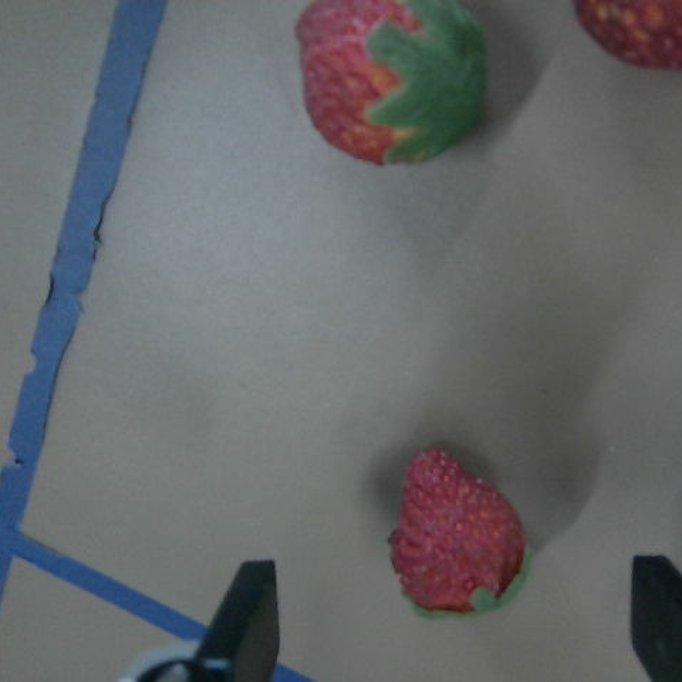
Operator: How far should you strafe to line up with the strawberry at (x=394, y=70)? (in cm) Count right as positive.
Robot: -1.3
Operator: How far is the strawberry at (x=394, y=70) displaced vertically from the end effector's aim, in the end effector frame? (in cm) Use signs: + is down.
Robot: -10.6
